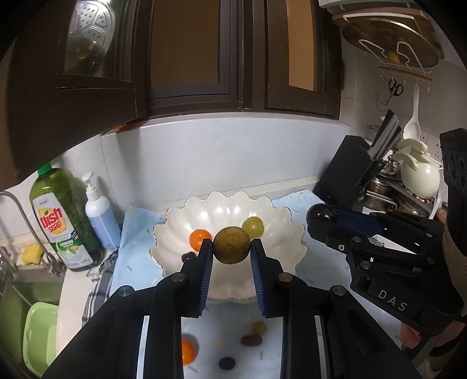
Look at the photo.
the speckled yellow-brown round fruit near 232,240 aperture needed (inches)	0.9
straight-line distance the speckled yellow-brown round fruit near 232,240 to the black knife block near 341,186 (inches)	17.9
